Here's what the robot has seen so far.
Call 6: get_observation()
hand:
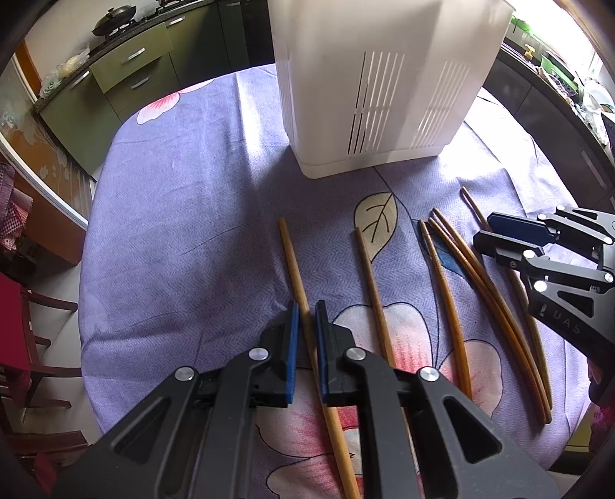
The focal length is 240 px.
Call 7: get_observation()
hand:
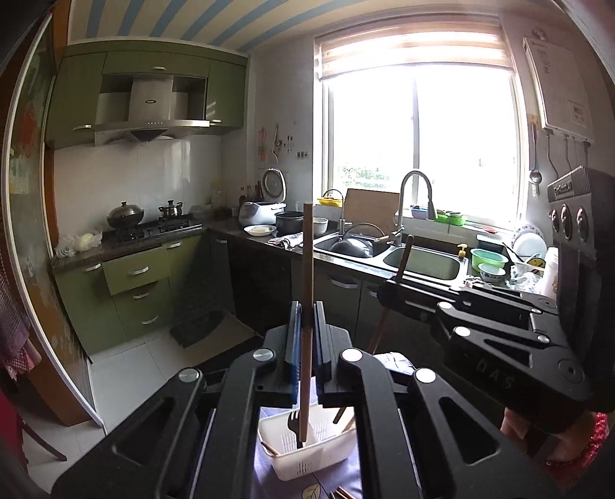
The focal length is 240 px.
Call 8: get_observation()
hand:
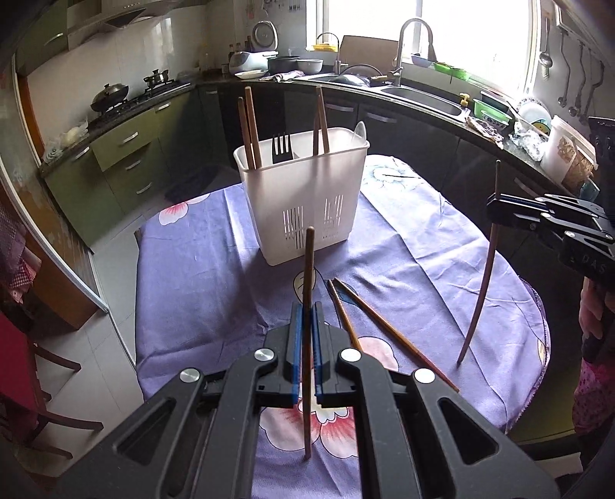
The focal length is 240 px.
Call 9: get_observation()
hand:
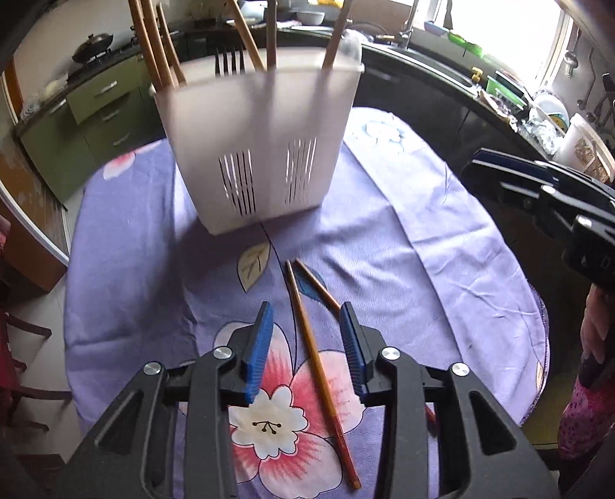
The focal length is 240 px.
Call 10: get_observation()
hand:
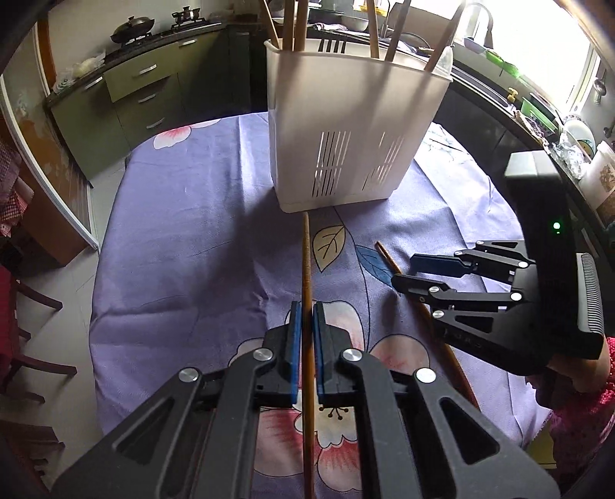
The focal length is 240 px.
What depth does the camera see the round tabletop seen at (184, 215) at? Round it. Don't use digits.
nine inches

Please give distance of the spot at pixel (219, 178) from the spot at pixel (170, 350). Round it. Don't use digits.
eight inches

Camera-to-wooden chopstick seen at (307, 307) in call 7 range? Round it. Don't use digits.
five inches

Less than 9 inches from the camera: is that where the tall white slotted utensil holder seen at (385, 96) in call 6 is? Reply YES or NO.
YES

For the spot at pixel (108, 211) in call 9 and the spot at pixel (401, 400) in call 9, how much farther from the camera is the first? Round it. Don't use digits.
seven inches

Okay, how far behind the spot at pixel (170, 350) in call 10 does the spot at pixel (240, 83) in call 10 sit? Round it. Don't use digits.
forty-six inches

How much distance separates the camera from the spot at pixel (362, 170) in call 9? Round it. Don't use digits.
twelve inches

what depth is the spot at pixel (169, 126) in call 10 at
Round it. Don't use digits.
fifty-three inches

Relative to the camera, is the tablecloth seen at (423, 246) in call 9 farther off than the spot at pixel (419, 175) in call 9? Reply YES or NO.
NO

